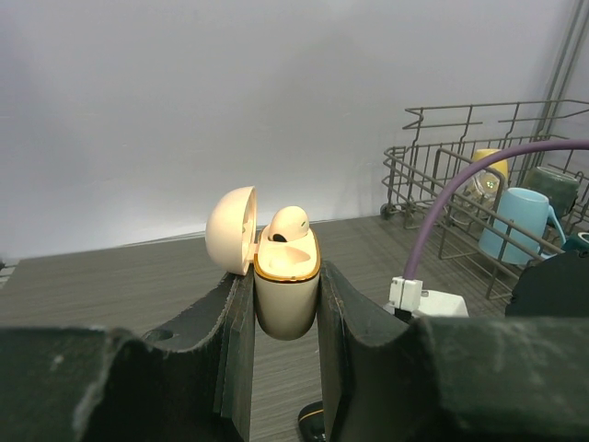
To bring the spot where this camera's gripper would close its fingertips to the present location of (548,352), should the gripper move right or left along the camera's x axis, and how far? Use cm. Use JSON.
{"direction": "right", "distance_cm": 2.6}

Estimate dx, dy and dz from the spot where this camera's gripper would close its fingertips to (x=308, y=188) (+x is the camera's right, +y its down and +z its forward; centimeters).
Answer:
(3.2, -9.2, 62.6)

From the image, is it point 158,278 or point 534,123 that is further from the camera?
point 534,123

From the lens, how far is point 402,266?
62.7 cm

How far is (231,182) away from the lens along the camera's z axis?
720mm

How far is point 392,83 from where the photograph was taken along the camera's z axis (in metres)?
0.724

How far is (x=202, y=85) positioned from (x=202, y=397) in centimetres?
64.3

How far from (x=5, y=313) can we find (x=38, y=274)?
9.2cm

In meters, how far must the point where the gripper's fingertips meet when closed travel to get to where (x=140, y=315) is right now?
0.421

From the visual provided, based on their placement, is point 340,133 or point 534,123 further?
point 534,123

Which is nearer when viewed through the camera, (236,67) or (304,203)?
(236,67)

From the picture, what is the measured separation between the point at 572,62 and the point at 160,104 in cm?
89.0

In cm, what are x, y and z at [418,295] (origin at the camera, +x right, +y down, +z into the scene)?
(7.5, 4.4, 22.0)

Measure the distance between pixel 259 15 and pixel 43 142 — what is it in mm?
417

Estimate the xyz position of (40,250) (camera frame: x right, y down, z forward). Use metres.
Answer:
(-0.472, 0.052, 0.661)

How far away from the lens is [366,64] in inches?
27.23

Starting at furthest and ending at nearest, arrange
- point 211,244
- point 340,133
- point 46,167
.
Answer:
1. point 340,133
2. point 46,167
3. point 211,244

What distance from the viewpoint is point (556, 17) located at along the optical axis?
2.517 ft

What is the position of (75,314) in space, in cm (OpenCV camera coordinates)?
(-30.5, 12.6, 49.5)

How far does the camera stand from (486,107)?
80.8 centimetres

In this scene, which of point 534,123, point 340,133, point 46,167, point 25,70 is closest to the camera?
point 25,70

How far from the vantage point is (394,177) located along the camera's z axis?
762mm

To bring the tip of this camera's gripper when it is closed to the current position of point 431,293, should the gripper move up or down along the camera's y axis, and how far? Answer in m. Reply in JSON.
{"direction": "down", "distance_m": 0.030}

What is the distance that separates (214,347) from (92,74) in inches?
25.34

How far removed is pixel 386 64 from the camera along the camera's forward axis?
70.3cm

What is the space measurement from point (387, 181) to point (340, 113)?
19.7 cm

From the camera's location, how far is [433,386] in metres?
0.035
